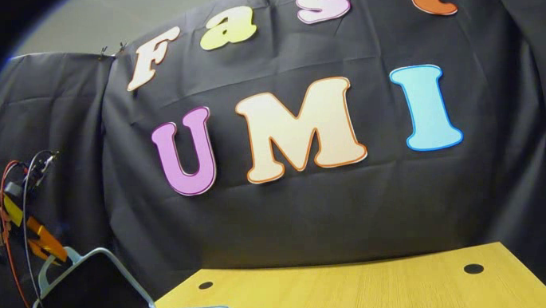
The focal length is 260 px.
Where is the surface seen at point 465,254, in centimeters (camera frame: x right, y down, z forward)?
(54.5, 30.4, 52.2)

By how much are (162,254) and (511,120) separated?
1436 millimetres

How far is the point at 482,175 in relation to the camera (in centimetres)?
55.7

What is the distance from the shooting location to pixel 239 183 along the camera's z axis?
2.699 ft

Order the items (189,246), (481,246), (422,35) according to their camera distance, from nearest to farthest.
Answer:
1. (481,246)
2. (422,35)
3. (189,246)

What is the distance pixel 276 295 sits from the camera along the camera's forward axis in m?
0.615

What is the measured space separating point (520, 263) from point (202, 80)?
120.3 centimetres

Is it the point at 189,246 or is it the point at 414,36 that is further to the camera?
the point at 189,246

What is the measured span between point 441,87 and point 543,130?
1.297 ft

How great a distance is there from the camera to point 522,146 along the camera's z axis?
1.655 ft

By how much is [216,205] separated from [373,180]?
1.724ft

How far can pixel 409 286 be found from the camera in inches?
18.65

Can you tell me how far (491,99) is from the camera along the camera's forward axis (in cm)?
56.0

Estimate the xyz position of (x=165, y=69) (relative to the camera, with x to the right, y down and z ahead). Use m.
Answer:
(-0.482, -0.433, 0.981)

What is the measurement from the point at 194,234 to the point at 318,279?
509 millimetres

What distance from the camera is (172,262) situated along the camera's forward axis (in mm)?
958

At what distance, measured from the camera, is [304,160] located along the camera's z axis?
75.3 cm

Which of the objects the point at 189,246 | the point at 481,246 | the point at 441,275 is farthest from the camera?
the point at 189,246

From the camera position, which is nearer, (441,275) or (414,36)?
(441,275)

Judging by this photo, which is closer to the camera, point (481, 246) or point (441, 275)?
point (441, 275)

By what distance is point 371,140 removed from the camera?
0.689 meters

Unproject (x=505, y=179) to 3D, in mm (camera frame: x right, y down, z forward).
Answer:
(683, 41, 530)

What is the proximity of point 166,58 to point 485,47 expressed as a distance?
3.959ft
